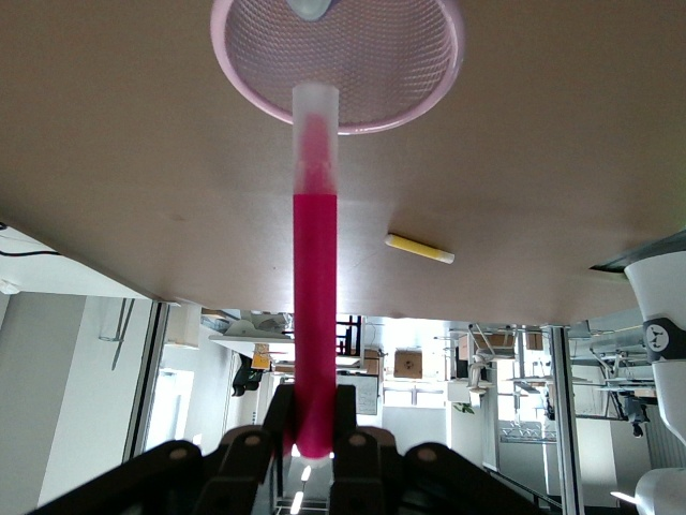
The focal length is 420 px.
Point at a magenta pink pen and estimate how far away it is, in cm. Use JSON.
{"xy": [313, 323], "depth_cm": 13.4}
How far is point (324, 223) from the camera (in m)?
0.131
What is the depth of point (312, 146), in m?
0.129
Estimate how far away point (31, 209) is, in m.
0.570
